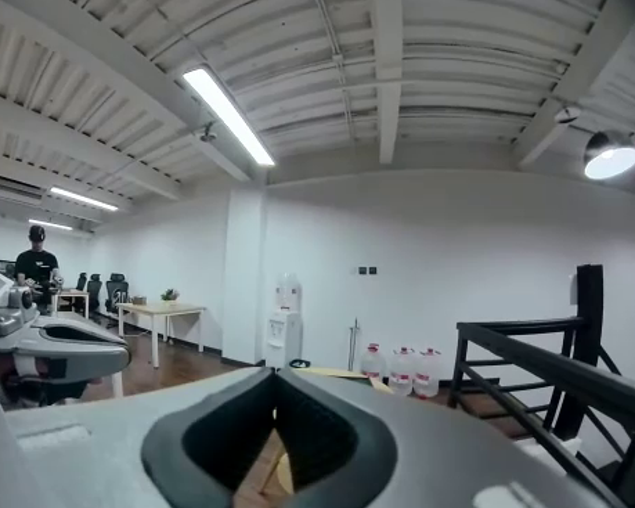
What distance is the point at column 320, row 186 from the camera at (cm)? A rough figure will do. It's about 256 cm away.
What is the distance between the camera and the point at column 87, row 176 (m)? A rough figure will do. I'd estimate 2.16 m.
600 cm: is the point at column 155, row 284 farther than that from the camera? No
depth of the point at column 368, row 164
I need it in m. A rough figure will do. 2.40 m or so.
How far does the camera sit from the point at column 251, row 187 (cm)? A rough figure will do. The point at column 251, row 187 sits about 256 cm away.
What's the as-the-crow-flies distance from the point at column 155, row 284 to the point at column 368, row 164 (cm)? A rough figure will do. That's roughly 380 cm.
